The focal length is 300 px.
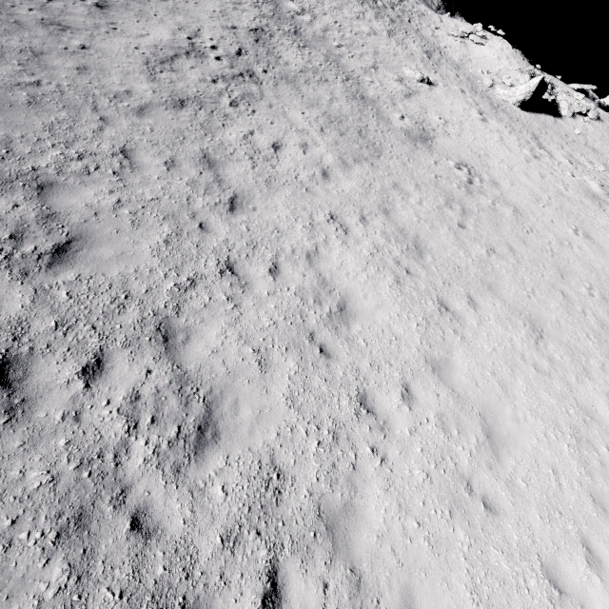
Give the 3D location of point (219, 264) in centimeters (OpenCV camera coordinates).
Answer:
(-193, -92, 691)

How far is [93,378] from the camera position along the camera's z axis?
185 inches

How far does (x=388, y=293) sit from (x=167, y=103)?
358 inches

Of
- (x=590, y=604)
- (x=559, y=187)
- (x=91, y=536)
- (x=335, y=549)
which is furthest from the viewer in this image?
(x=559, y=187)

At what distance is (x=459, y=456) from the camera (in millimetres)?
6102

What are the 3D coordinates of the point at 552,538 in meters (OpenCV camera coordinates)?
(4.59, 4.33, 5.64)

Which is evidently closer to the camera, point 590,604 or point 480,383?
point 590,604

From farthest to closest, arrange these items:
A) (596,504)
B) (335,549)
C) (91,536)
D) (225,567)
(596,504) > (335,549) > (225,567) > (91,536)

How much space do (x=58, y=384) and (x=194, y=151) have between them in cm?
712

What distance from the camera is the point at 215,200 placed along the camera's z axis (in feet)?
26.5

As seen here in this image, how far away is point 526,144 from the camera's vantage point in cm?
2089

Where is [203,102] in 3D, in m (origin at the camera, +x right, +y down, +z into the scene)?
(-3.53, -7.04, 10.60)

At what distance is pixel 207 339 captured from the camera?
579 cm

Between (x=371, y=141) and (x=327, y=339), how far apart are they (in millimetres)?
11059

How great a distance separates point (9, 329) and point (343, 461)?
5716 millimetres

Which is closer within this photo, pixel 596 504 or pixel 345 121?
pixel 596 504

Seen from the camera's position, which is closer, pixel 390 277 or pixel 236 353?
pixel 236 353

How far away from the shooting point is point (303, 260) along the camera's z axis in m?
8.02

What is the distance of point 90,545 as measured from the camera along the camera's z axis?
3674 millimetres

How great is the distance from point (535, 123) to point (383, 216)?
2449 cm

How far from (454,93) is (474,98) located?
224 cm

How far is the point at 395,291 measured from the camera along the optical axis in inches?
332

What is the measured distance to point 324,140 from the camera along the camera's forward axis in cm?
1250
